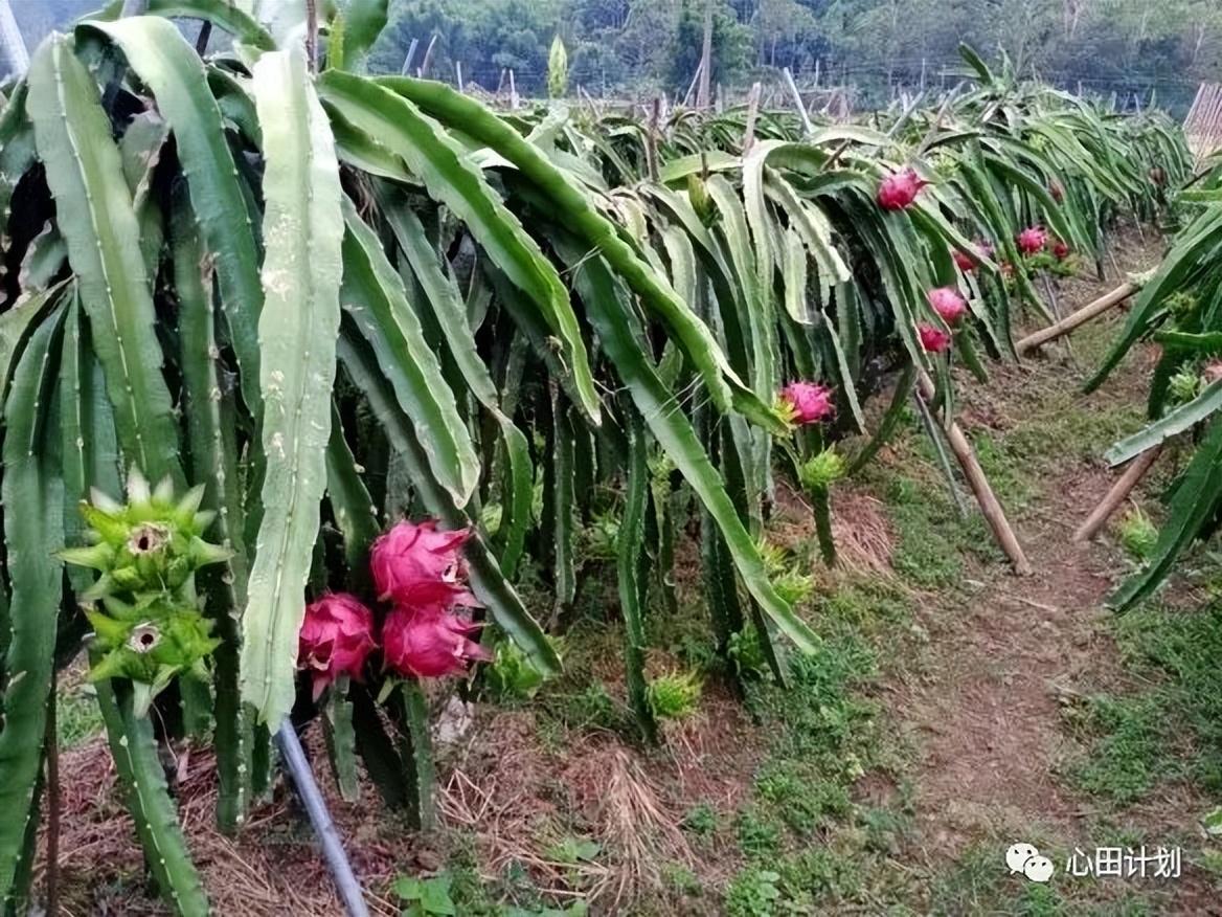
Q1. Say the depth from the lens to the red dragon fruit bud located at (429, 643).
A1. Estimated at 51.7 inches.

